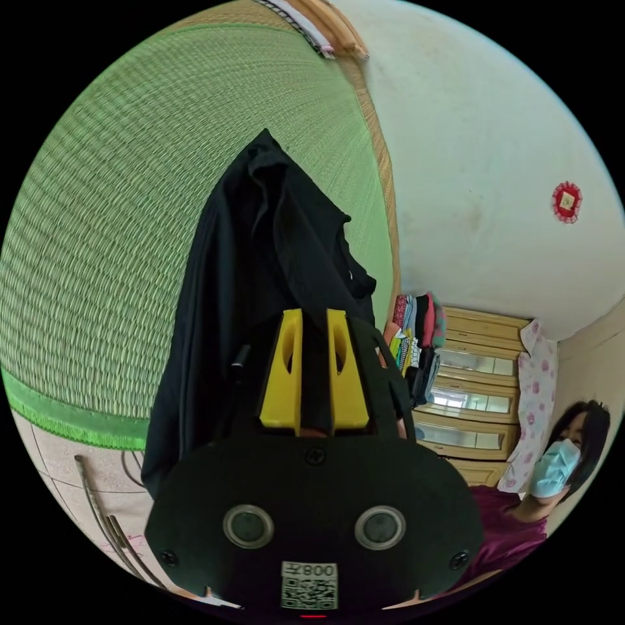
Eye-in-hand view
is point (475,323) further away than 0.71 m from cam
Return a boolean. True
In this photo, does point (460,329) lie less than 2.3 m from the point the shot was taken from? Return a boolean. True
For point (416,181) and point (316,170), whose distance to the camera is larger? point (416,181)
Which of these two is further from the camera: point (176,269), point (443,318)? point (443,318)
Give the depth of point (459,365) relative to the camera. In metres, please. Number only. 1.45
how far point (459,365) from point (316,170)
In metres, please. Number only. 2.02
